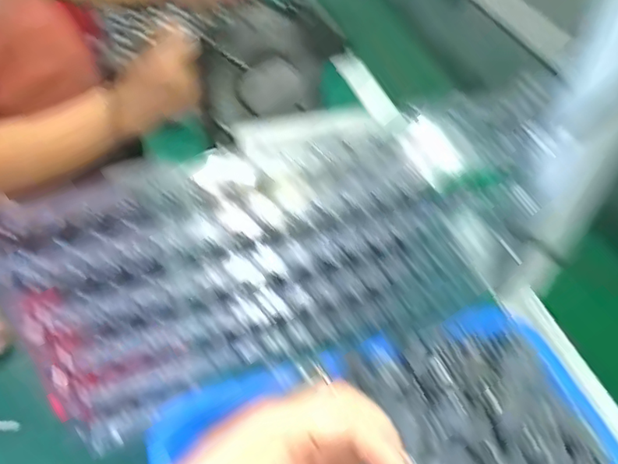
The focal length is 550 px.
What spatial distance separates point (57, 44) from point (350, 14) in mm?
586

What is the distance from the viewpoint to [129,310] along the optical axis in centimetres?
35.6

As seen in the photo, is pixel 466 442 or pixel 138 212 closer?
pixel 138 212

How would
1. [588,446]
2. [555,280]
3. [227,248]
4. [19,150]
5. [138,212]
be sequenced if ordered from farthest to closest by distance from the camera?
[555,280], [19,150], [588,446], [227,248], [138,212]

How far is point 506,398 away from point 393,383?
8.2 cm

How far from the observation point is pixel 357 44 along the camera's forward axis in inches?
47.97

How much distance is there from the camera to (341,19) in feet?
3.758

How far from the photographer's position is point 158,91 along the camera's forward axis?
690 mm

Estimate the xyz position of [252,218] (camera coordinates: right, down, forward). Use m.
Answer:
(-0.036, -0.008, 0.348)

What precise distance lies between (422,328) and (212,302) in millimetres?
170

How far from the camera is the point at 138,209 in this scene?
313mm

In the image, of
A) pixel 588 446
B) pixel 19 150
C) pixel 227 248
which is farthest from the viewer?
pixel 19 150

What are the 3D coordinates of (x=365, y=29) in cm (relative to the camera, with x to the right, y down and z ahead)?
(12.4, -44.7, 121.0)

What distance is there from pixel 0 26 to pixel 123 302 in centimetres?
50.5

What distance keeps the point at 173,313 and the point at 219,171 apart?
11.4 centimetres

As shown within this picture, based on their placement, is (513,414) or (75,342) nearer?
(75,342)

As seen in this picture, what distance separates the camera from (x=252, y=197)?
34.0 cm

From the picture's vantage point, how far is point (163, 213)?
1.052ft

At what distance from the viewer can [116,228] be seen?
31.4cm

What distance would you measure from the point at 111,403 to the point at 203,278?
127mm

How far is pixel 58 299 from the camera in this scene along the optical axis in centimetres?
33.0

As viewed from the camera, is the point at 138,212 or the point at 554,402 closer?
the point at 138,212

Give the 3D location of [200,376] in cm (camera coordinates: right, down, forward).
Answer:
(-8.3, 11.0, 41.5)
